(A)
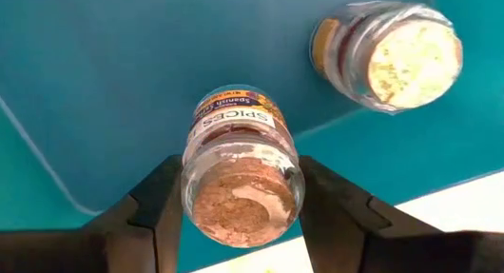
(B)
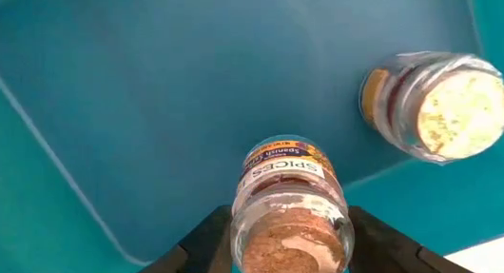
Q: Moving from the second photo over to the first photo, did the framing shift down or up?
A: Down.
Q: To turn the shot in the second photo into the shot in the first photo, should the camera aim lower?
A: Yes.
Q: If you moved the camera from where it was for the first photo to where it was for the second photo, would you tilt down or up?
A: Up.
